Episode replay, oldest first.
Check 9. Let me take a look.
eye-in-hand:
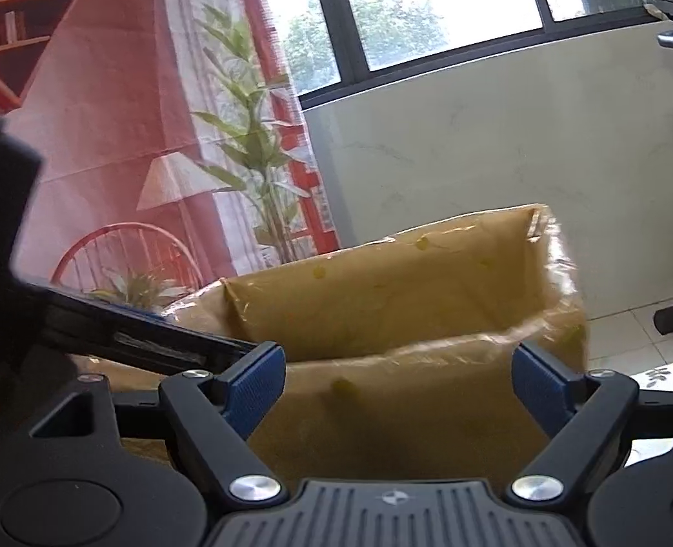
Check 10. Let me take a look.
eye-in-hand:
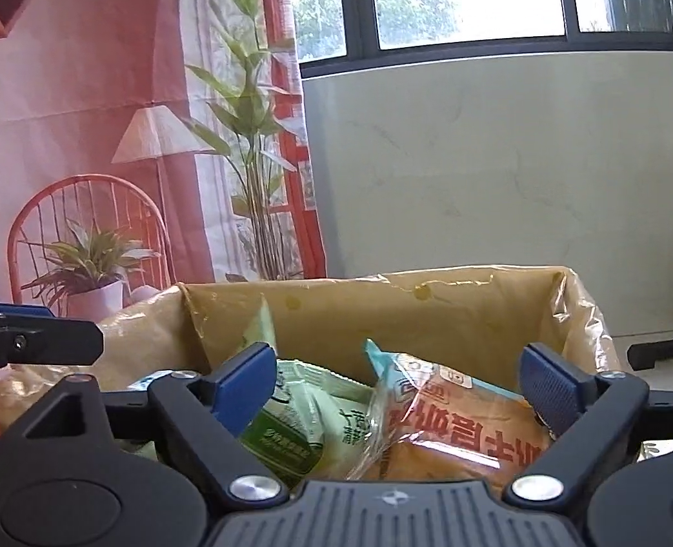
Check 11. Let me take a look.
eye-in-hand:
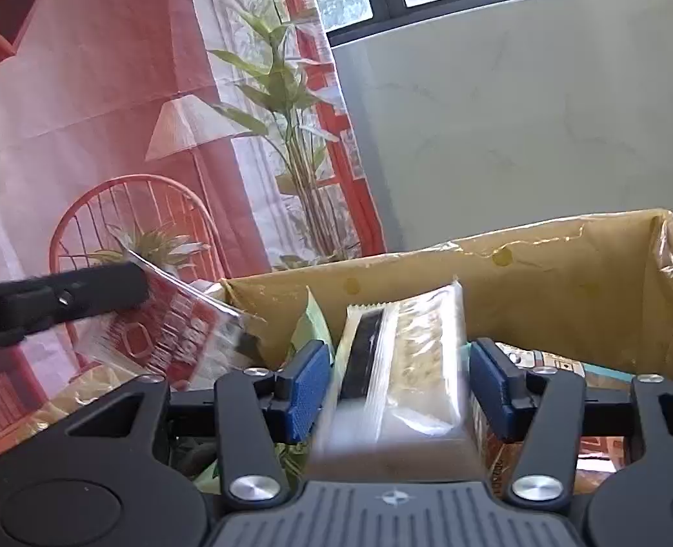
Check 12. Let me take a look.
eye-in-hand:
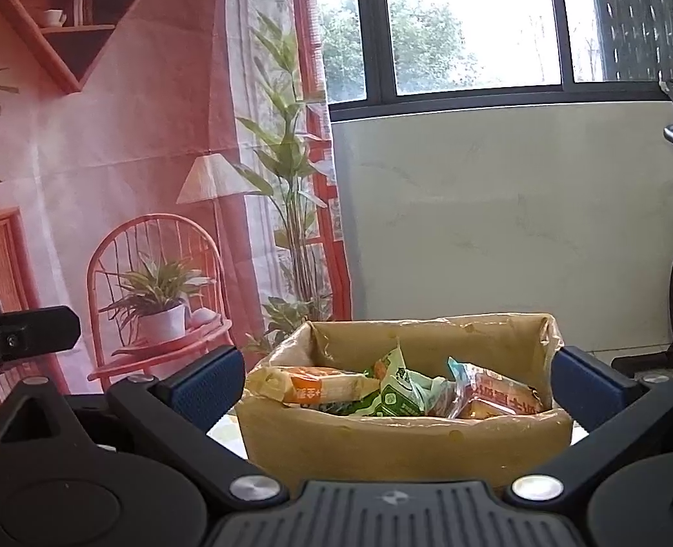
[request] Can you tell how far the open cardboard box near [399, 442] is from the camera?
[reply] It's about 0.36 m away.
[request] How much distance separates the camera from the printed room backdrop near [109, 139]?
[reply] 1.03 m, roughly.
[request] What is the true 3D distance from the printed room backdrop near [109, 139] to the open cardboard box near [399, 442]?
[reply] The distance is about 1.00 m.
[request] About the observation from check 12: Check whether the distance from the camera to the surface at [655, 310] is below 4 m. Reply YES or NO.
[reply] YES.
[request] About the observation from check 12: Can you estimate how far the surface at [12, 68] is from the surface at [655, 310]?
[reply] Estimated: 2.19 m.
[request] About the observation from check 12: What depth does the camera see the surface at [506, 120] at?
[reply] That's 1.56 m.
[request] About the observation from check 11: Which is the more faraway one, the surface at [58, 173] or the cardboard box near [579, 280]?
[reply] The farther one is the surface at [58, 173].
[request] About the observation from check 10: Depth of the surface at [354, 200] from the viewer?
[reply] 1.58 m, roughly.
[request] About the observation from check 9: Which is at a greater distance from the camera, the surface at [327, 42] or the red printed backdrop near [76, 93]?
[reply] Probably the surface at [327, 42].
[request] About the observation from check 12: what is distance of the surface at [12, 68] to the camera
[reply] The depth is 0.82 m.
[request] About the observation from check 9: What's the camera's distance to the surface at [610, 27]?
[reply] The depth is 1.28 m.
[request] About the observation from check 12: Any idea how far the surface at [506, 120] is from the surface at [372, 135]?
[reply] The distance is about 0.49 m.
